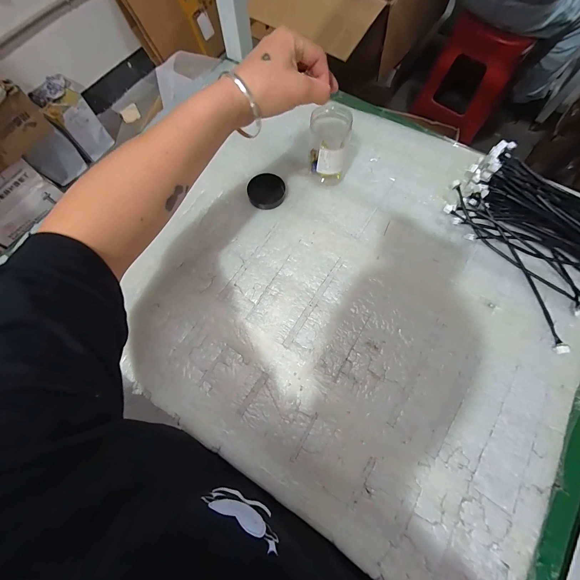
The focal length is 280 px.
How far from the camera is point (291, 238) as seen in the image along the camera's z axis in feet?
1.382

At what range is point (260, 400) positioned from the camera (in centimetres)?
34.7

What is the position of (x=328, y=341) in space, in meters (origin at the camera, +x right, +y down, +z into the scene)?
(0.050, 0.067, 0.368)

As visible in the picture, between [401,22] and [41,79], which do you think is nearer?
[401,22]

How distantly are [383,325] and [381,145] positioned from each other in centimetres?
31.2

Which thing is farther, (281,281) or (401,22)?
(401,22)

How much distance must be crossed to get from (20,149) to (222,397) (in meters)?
1.466

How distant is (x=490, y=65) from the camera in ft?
3.750

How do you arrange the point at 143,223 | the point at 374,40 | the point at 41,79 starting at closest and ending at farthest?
the point at 143,223 < the point at 374,40 < the point at 41,79

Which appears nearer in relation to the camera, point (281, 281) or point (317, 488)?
point (317, 488)

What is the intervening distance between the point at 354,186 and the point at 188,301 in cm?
31.0

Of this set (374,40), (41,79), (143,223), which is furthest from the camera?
(41,79)

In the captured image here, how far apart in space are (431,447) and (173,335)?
1.131 ft

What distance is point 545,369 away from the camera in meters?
0.354

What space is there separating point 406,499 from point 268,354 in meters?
0.221

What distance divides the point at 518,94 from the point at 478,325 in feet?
5.715

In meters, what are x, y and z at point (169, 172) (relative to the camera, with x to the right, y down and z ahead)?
(-0.106, -0.104, 0.250)

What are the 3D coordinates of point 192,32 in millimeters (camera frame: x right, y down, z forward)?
(-545, -1434, 1568)

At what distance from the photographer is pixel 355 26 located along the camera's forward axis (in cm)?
100.7

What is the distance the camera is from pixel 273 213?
1.430 feet

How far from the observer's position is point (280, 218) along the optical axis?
433mm

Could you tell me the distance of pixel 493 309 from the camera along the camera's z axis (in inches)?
14.96

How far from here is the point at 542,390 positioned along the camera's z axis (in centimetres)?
34.5
